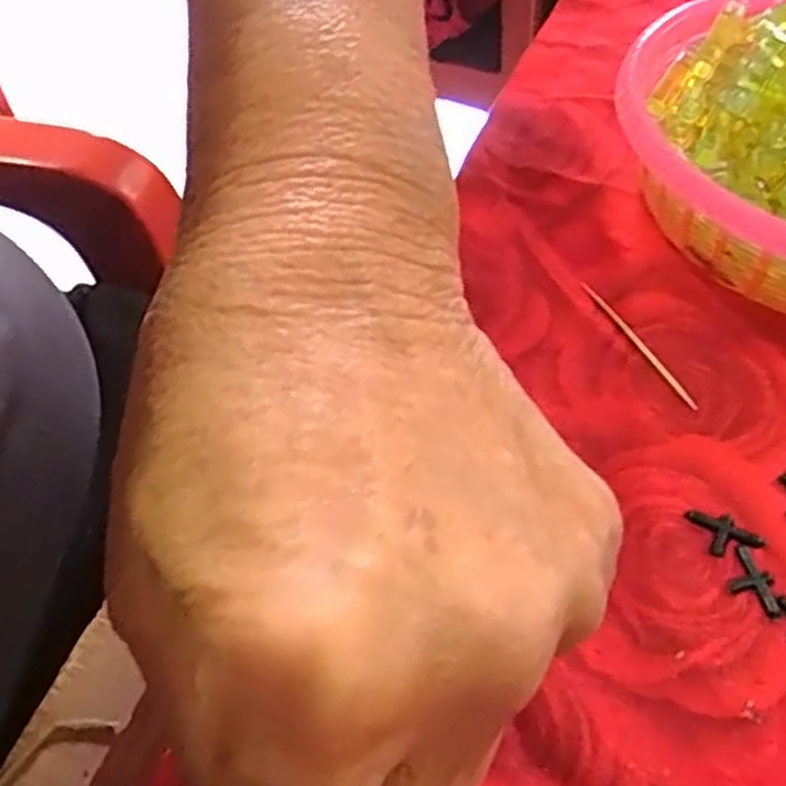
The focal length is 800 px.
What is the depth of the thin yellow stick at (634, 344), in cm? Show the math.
Endpoints: (583, 282), (697, 410)
True size ≈ 5.9 cm
Size in pixels = √((697 - 583)² + (410 - 282)²) = 171 px
Distance from the camera = focal length · true size / size in pixels = 800 · 5.9 / 171 = 27.6 cm
